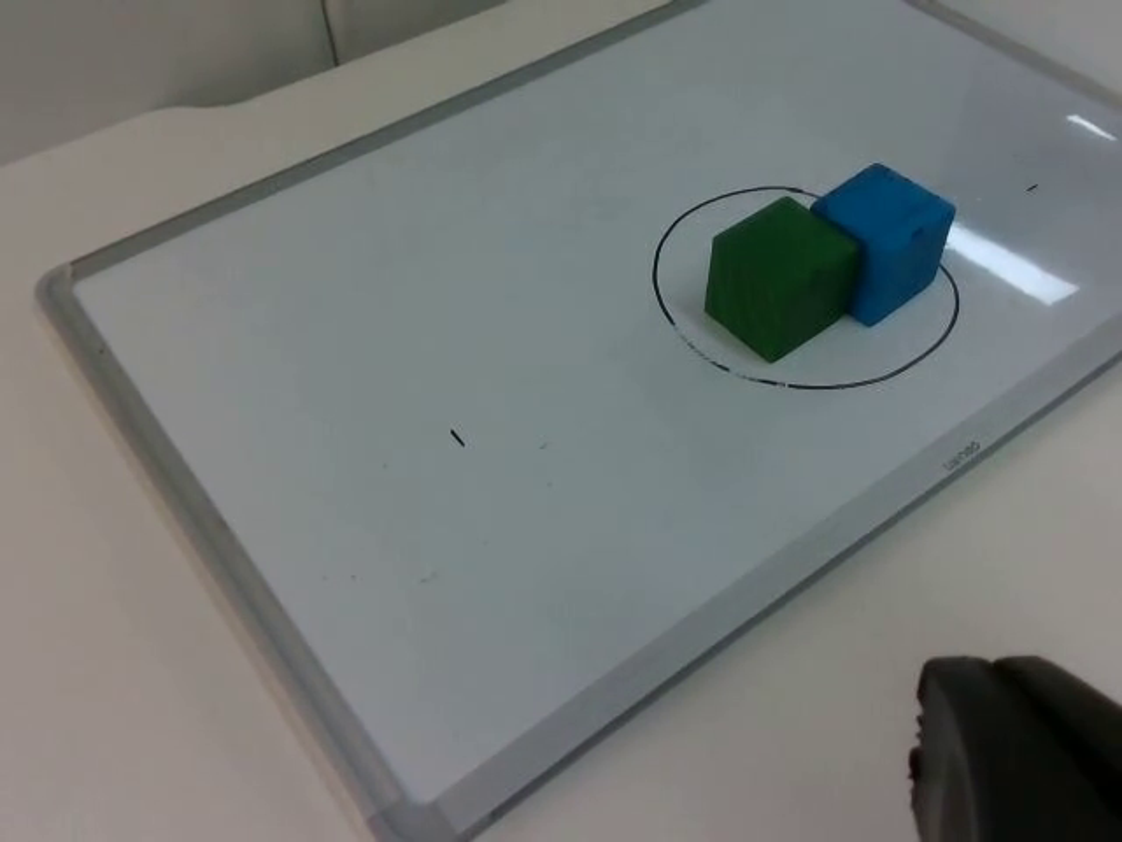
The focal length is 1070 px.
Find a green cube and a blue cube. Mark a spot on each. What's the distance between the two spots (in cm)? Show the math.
Green cube: at (781, 279), depth ≈ 49.7 cm
Blue cube: at (889, 237), depth ≈ 51.0 cm
Offset in the image plane ≈ 5.8 cm
Depth offset = 51.0 - 49.7 = 1.3 cm
Total distance = sqrt(offset in the image plane^2 + depth offset^2) = sqrt(5.8^2 + 1.3^2) = 5.9 cm
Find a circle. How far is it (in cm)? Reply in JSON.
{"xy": [824, 385], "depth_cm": 51.7}
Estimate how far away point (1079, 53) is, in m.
0.71
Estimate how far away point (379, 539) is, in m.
0.47
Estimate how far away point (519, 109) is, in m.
0.68
